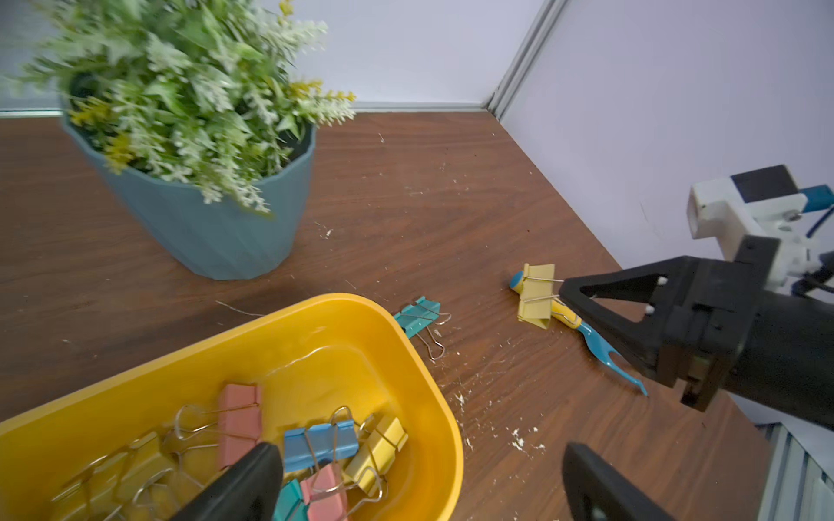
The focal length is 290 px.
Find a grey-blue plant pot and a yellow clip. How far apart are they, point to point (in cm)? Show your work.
Grey-blue plant pot: pixel (230, 243), depth ≈ 20.9 cm
Yellow clip: pixel (386, 440), depth ≈ 22.9 cm
Offset in the image plane ≈ 17.9 cm
Depth offset = 22.9 − 20.9 = 2.0 cm
Total distance = √(offset in the image plane² + depth offset²) = √(17.9² + 2.0²) = 18.0 cm
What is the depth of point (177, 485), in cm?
18.9
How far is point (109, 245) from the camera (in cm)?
24.3
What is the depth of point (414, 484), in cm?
22.5
